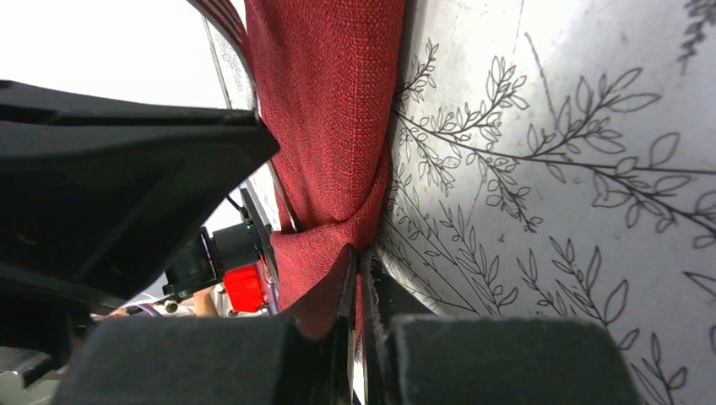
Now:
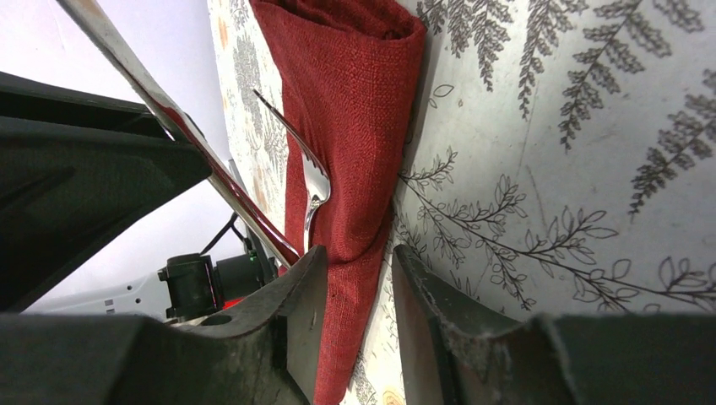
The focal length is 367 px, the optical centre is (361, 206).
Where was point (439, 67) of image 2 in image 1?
out of view
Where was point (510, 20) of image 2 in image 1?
out of view
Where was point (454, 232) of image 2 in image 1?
[441, 151]
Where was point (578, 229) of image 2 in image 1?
[600, 106]
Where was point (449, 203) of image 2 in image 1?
[433, 115]
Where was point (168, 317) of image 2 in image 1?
[165, 294]
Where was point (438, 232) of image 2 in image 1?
[423, 155]
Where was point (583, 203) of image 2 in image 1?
[608, 65]
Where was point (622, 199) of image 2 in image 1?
[669, 40]
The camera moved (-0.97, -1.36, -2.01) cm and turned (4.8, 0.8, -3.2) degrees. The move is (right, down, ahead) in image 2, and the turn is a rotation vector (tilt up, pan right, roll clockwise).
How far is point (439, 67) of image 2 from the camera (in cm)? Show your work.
Same point in image 1: out of view, so can't triangulate
Estimated depth ≈ 10.7 cm
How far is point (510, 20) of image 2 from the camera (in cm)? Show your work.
Same point in image 1: out of view, so can't triangulate
Estimated depth ≈ 8.2 cm
